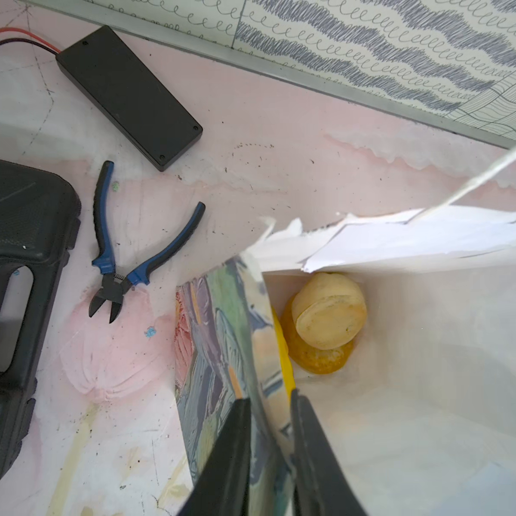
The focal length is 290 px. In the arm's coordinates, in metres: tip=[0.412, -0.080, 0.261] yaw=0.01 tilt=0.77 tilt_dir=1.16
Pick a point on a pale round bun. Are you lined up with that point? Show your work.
Pale round bun: at (328, 313)
Spot straight below the gripper: (271, 415)
Offset right in the picture ≈ 0.117 m
Offset up in the picture ≈ 0.034 m
Picture right, in the arm's axes = (cos(yaw), sin(yaw)) = (cos(0.01), sin(0.01)) = (1.000, 0.010)
Picture up, in the arm's axes = (-sin(yaw), cos(yaw)) = (-0.010, 1.000)
Move = offset right × picture right + offset up × picture up = 0.117 × (1.000, 0.010) + 0.034 × (-0.010, 1.000) = (0.117, 0.035) m
Target = tip + move = (0.412, -0.080) + (0.117, 0.035) = (0.529, -0.045) m
Distance to move = √(0.117² + 0.035²) = 0.122 m
Lined up (within 0.02 m)? 0.122 ≥ 0.02, so no
